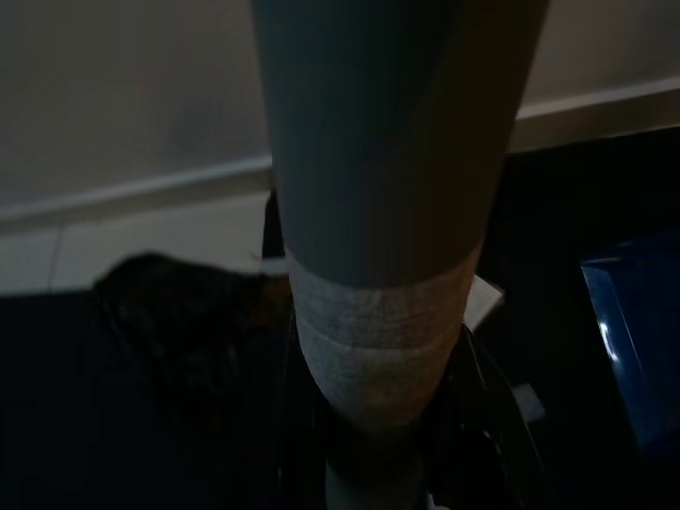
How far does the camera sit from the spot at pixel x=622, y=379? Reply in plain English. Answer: About 0.540 m from the camera.
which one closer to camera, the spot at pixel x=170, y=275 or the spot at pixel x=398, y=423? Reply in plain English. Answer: The spot at pixel x=398, y=423, it seems.
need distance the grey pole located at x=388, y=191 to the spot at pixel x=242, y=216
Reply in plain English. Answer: My estimate is 0.780 m.
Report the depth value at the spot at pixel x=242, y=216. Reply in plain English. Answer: Estimated at 0.803 m.
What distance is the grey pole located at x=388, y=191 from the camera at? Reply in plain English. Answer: Looks like 0.050 m.
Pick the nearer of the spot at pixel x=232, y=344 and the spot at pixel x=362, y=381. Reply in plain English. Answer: Closer: the spot at pixel x=362, y=381
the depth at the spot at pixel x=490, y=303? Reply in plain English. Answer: 0.601 m from the camera.
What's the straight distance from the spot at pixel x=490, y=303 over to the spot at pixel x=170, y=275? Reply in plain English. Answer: Close to 0.521 m.
